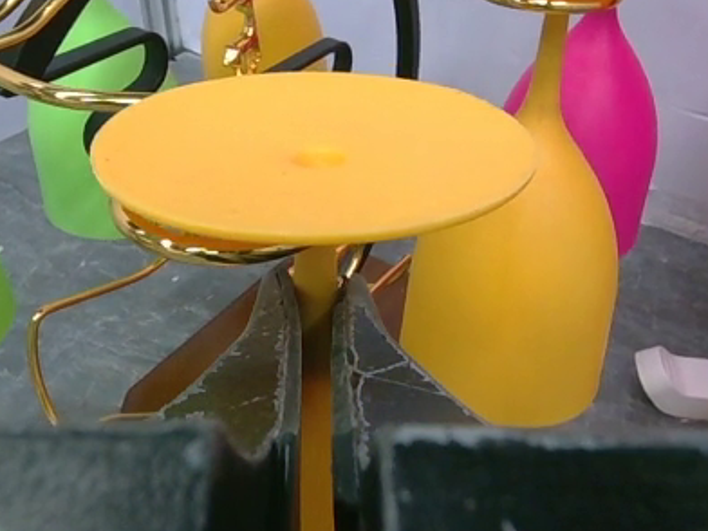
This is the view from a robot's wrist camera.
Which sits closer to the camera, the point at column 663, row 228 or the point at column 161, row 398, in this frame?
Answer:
point at column 161, row 398
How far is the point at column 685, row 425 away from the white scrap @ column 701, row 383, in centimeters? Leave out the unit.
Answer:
2.5
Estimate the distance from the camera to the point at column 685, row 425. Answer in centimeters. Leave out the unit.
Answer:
40.5
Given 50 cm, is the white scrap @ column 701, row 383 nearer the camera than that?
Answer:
yep
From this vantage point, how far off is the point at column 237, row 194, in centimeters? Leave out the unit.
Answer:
10.2
